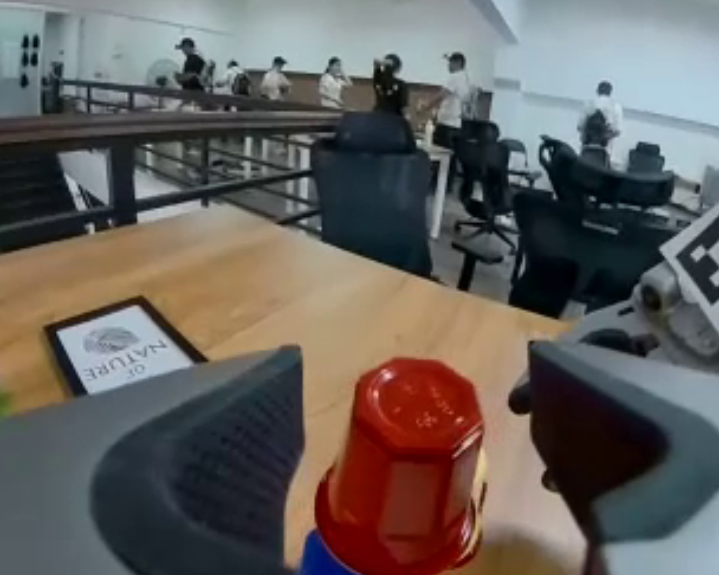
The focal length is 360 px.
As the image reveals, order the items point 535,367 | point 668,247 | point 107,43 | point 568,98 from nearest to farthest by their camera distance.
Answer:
point 535,367, point 668,247, point 568,98, point 107,43

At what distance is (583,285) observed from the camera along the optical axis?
102.7 cm

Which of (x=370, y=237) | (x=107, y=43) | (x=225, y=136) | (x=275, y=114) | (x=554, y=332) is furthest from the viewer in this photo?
(x=107, y=43)

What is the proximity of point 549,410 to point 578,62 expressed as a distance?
487.3 cm

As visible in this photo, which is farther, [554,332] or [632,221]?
[632,221]

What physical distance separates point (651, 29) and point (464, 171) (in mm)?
3354

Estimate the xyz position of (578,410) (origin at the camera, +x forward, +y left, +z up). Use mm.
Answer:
(70, -45, -29)

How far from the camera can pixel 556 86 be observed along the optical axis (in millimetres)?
3477

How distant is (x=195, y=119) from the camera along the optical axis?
870mm

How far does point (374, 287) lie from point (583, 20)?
4679mm

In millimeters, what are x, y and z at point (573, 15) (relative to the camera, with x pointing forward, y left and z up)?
(2957, -2585, 3179)

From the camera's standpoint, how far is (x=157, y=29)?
436.0 cm

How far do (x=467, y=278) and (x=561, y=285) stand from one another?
33.5 cm

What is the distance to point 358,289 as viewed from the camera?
65.4 centimetres

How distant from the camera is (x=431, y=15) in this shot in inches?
146.17

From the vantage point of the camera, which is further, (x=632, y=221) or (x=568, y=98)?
(x=568, y=98)

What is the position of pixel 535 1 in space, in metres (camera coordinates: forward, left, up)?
(3.077, -2.147, 3.441)

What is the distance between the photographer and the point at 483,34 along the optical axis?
11.679ft

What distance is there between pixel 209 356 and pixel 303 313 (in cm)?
15.9

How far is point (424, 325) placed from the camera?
57.5 cm

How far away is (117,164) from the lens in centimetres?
76.8

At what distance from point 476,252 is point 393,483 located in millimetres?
1154

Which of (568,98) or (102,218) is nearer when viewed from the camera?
(102,218)
